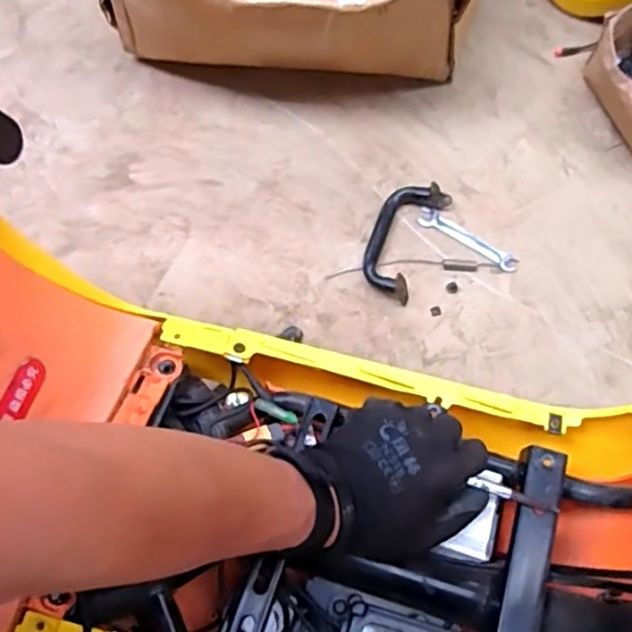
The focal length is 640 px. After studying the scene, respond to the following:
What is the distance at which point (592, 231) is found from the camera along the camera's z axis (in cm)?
75.6

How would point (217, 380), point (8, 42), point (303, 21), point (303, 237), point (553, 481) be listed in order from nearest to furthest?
point (553, 481)
point (217, 380)
point (303, 21)
point (303, 237)
point (8, 42)

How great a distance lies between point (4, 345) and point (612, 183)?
2.264 feet

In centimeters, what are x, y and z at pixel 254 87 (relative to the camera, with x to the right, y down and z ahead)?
(-7.9, -29.9, 85.3)

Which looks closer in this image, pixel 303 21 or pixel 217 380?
pixel 217 380

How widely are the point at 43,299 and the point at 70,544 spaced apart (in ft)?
0.832

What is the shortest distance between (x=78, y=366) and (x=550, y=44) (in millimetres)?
735

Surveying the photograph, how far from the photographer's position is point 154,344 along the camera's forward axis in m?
0.496

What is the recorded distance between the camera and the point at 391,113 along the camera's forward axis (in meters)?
0.830

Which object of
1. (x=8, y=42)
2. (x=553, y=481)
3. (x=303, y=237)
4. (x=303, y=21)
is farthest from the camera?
(x=8, y=42)

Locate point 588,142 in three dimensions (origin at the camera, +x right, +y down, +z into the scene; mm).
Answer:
(346, -220, 793)

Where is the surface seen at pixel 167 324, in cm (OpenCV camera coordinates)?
(-11.5, 0.7, 50.8)

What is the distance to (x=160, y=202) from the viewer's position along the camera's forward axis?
819 millimetres

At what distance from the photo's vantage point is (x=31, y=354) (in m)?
0.426

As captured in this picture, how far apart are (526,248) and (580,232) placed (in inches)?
2.79

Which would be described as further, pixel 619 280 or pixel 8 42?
pixel 8 42

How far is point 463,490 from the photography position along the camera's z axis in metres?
0.446

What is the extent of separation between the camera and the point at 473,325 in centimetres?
73.5

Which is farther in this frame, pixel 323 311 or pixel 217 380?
pixel 323 311

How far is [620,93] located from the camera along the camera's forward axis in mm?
715

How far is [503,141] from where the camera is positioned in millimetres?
806

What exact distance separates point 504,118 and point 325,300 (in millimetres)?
336

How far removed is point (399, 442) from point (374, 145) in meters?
0.498
